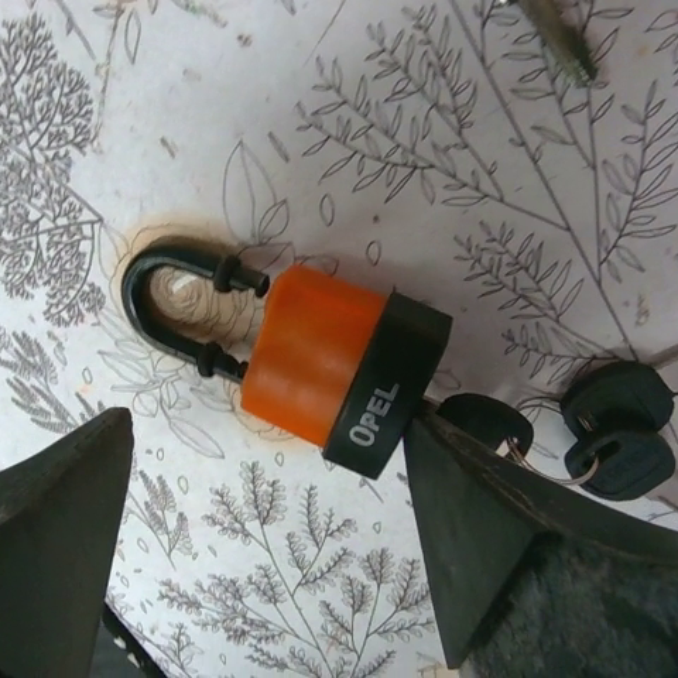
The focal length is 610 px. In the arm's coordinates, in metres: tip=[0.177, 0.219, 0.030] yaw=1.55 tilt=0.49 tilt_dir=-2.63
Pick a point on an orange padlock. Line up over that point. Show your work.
Orange padlock: at (318, 352)
Spot straight below the gripper: (272, 412)
Error right in the picture ≈ 0.012 m
Error up in the picture ≈ 0.018 m
Picture right, in the arm's axes = (cos(yaw), sin(yaw)) = (cos(1.55), sin(1.55)) = (0.021, 1.000)
Picture up, in the arm's axes = (-sin(yaw), cos(yaw)) = (-1.000, 0.021)
Move = error right × picture right + error up × picture up = 0.012 × (0.021, 1.000) + 0.018 × (-1.000, 0.021) = (-0.018, 0.012) m
New position = tip + move = (0.177, 0.219) + (-0.018, 0.012) = (0.159, 0.231) m
Length of the move = √((-0.018)² + 0.012²) = 0.022 m
Lined up to begin with (within 0.02 m)? 0.022 ≥ 0.02, so no
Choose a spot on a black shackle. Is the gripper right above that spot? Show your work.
Black shackle: at (134, 293)
Spot straight below the gripper: (272, 412)
Error right in the picture ≈ -0.044 m
Error up in the picture ≈ 0.020 m
Picture right, in the arm's axes = (cos(yaw), sin(yaw)) = (cos(1.55), sin(1.55)) = (0.021, 1.000)
Picture up, in the arm's axes = (-sin(yaw), cos(yaw)) = (-1.000, 0.021)
Move = error right × picture right + error up × picture up = -0.044 × (0.021, 1.000) + 0.020 × (-1.000, 0.021) = (-0.021, -0.044) m
New position = tip + move = (0.177, 0.219) + (-0.021, -0.044) = (0.156, 0.175) m
Length of the move = √((-0.021)² + (-0.044)²) = 0.049 m
Lined up (within 0.02 m)? 0.049 ≥ 0.02, so no
